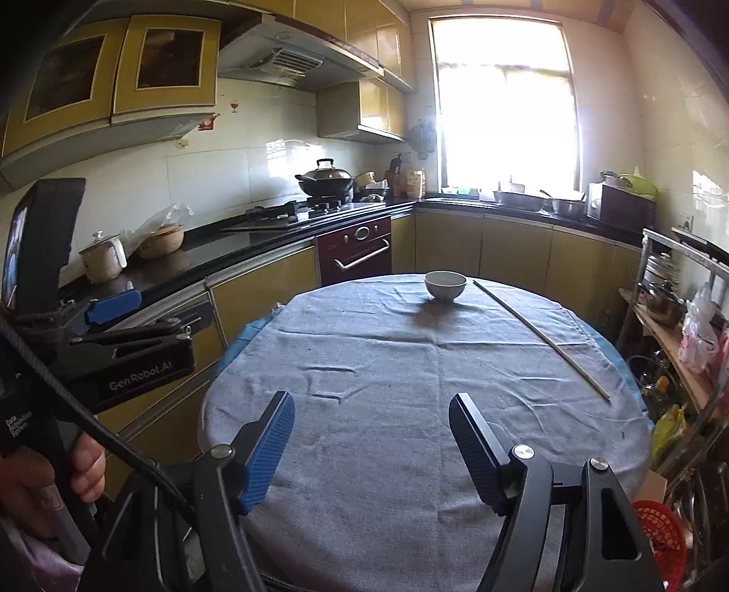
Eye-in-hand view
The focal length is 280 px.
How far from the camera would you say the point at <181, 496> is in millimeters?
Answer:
61
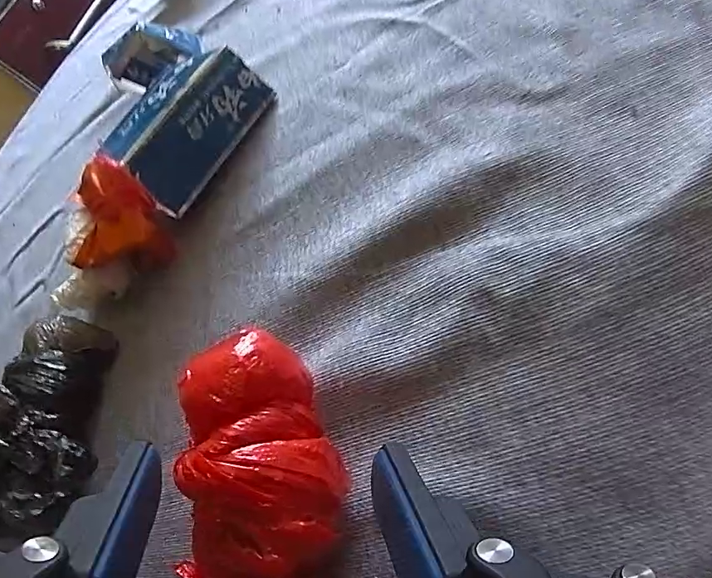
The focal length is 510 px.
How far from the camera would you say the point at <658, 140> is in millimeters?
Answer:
147
